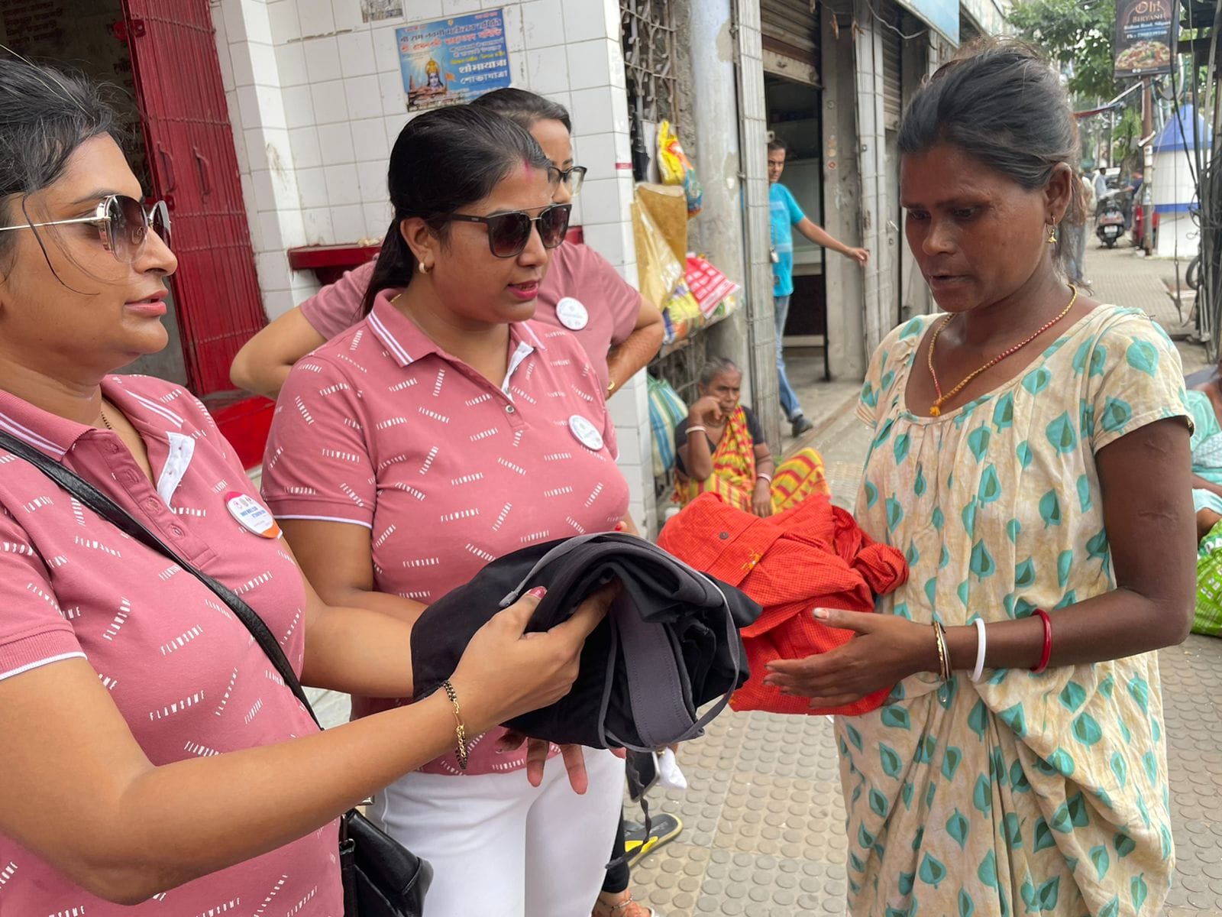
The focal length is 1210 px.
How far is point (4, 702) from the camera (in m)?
0.90
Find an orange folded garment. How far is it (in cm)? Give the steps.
Pixel: (787, 581)
Edge pixels: (702, 495), (887, 694)
Apparent size = sqrt((887 - 702)**2 + (694 - 495)**2) = 272 px
Real size ~ 29.0 cm
Depth = focal length * real size / apparent size = 1210 * 29.0 / 272 = 129.0 cm
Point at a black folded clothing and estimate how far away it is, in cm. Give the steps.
Pixel: (620, 653)
Edge pixels: (425, 614), (745, 658)
Apparent size = sqrt((745 - 425)**2 + (658 - 614)**2) = 323 px
Real size ~ 30.2 cm
Depth = focal length * real size / apparent size = 1210 * 30.2 / 323 = 113.1 cm
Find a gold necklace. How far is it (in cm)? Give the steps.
Pixel: (991, 364)
Edge pixels: (934, 385), (1077, 299)
Apparent size = sqrt((1077 - 934)**2 + (385 - 299)**2) = 167 px
Real size ~ 18.0 cm
Depth = focal length * real size / apparent size = 1210 * 18.0 / 167 = 130.4 cm
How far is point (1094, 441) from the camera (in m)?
1.18
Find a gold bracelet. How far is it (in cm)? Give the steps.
Pixel: (460, 724)
Edge pixels: (449, 678), (466, 768)
Apparent size = sqrt((466 - 449)**2 + (768 - 678)**2) = 92 px
Real size ~ 7.8 cm
Depth = focal length * real size / apparent size = 1210 * 7.8 / 92 = 102.6 cm
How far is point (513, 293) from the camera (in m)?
1.44
